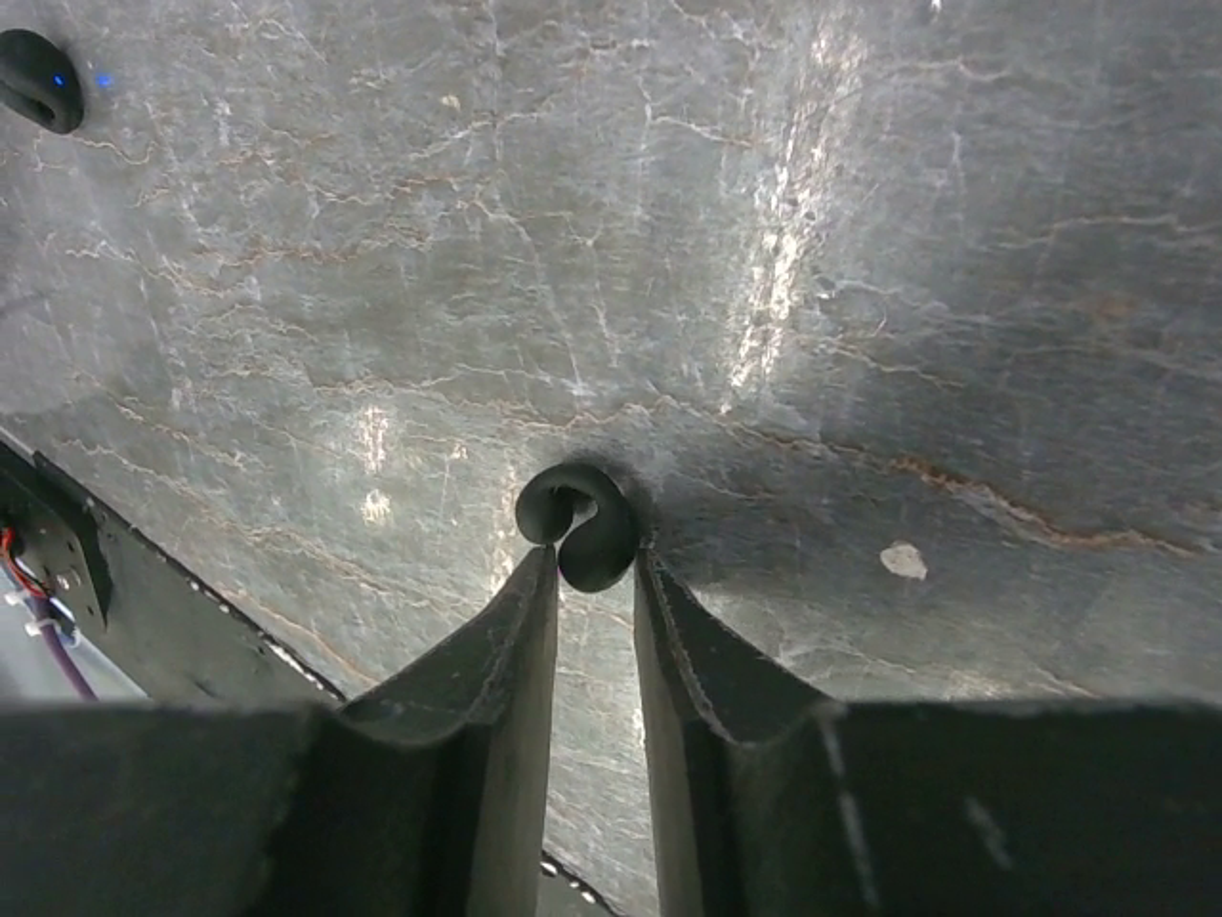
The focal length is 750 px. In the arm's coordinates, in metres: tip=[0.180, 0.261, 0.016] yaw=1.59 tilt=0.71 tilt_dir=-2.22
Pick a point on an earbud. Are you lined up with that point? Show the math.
Earbud: at (577, 526)
Going straight down, the gripper lands at: (597, 564)
Offset right in the picture ≈ -0.010 m
Offset up in the picture ≈ 0.003 m
Picture right, in the arm's axes = (cos(yaw), sin(yaw)) = (cos(1.59), sin(1.59)) = (-0.019, 1.000)
Picture up, in the arm's axes = (-sin(yaw), cos(yaw)) = (-1.000, -0.019)
Move = offset right × picture right + offset up × picture up = -0.010 × (-0.019, 1.000) + 0.003 × (-1.000, -0.019) = (-0.003, -0.010) m
New position = tip + move = (0.180, 0.261) + (-0.003, -0.010) = (0.177, 0.251) m
Distance to move = √((-0.003)² + (-0.010)²) = 0.010 m
Lined up (within 0.02 m)? 0.010 < 0.02, so yes
